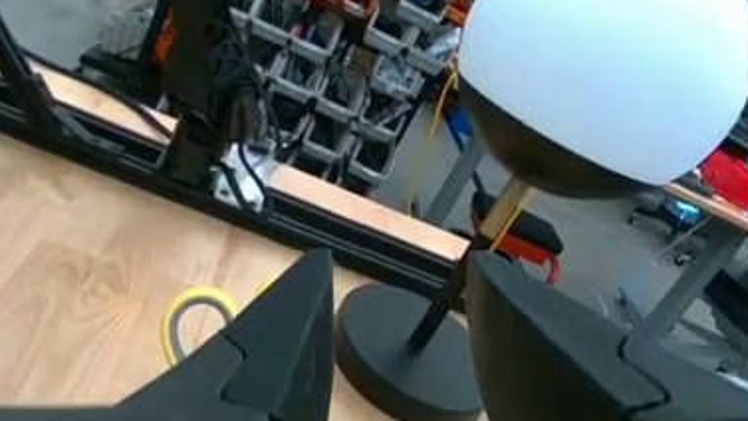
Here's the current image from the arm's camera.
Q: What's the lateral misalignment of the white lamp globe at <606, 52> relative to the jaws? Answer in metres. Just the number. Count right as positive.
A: +0.159
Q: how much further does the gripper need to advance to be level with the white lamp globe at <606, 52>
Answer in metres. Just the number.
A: 0.303
